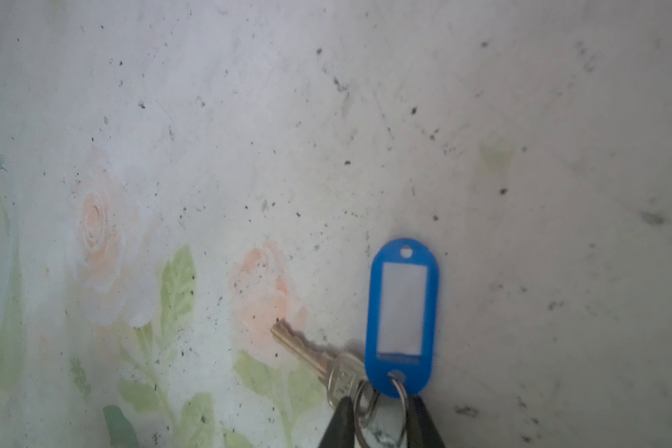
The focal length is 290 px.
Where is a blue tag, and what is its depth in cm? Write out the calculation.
Pixel: (406, 269)
Edge pixels: (395, 397), (407, 238)
Apparent size = √((407 − 395)² + (397 − 238)²) = 159 px
Physical size ≈ 4.9 cm
Distance from the camera = focal length × physical size ÷ apparent size = 290 × 4.9 ÷ 159 = 8.9 cm
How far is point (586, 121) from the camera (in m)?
0.072
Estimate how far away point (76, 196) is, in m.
0.195
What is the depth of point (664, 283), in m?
0.068
